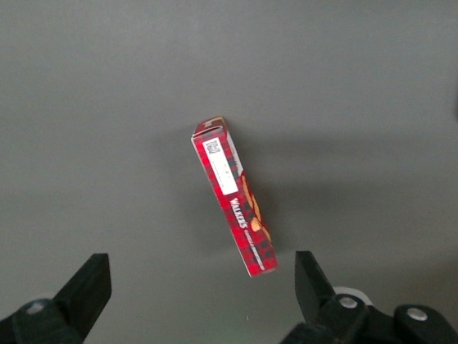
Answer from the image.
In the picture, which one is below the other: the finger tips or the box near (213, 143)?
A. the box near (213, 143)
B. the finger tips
B
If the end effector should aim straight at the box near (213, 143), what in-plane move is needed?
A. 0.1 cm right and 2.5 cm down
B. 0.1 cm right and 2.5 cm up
B
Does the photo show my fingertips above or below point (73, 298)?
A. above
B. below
A
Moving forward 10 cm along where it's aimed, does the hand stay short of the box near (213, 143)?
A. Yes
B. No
A
